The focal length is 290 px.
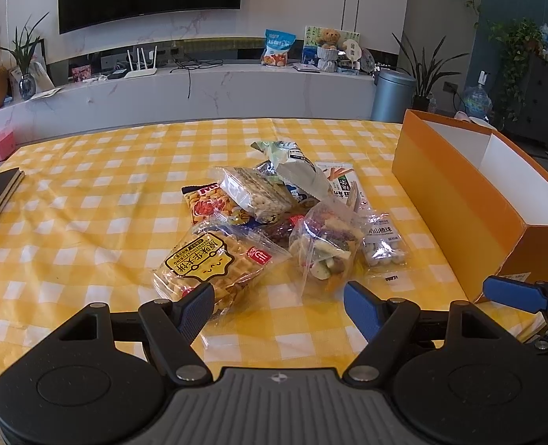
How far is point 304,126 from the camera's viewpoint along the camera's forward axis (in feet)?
1.959

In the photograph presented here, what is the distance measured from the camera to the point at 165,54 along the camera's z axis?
154.8cm

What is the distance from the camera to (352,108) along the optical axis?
172.6cm

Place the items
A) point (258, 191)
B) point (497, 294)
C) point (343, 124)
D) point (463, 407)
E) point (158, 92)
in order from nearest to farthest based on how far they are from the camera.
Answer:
point (463, 407)
point (497, 294)
point (258, 191)
point (343, 124)
point (158, 92)

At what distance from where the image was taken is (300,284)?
0.278 metres

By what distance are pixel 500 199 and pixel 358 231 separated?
0.500ft

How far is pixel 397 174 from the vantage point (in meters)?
0.455

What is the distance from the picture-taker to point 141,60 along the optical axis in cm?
150.1

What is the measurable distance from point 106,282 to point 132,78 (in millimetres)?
1577

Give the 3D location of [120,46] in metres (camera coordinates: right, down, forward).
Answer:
(-0.987, -1.115, 1.444)

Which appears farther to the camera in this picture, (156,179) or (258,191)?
(156,179)

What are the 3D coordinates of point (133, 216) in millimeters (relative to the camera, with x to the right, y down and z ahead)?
(-179, -8, 346)

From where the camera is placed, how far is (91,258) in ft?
0.930

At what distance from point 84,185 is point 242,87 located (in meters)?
1.377

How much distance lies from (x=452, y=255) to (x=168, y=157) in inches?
17.69

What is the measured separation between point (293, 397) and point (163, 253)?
0.277 metres

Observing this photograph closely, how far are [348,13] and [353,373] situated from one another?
208.4cm

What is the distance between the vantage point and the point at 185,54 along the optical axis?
1592 mm

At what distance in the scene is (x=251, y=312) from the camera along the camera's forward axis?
0.839ft

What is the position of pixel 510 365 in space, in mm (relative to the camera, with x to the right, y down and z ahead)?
(59, 37, 49)

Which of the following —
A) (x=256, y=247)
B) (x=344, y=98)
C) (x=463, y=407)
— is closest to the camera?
(x=463, y=407)

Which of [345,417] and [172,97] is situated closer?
[345,417]

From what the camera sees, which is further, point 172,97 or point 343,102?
point 343,102
